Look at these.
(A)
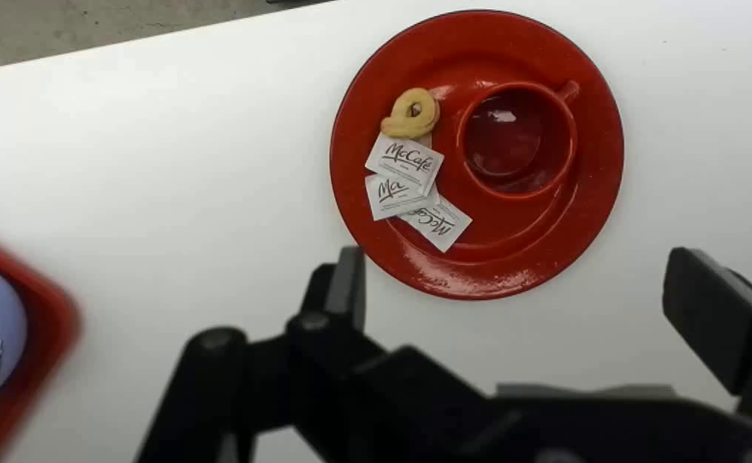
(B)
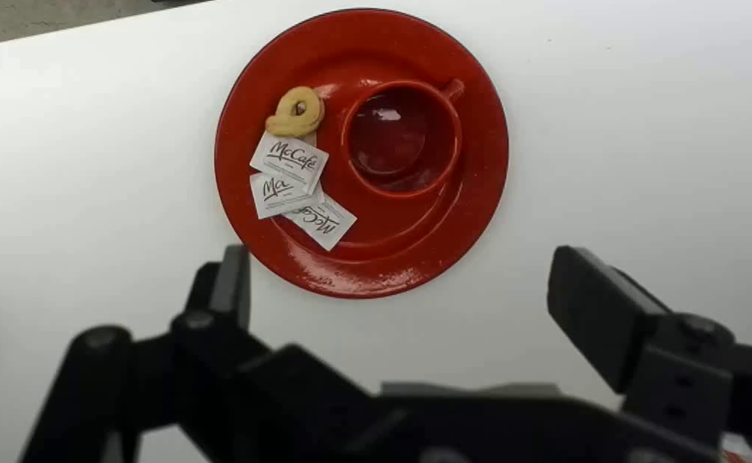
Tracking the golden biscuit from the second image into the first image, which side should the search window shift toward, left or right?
right
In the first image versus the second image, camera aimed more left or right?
left
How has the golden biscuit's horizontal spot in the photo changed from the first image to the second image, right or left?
left
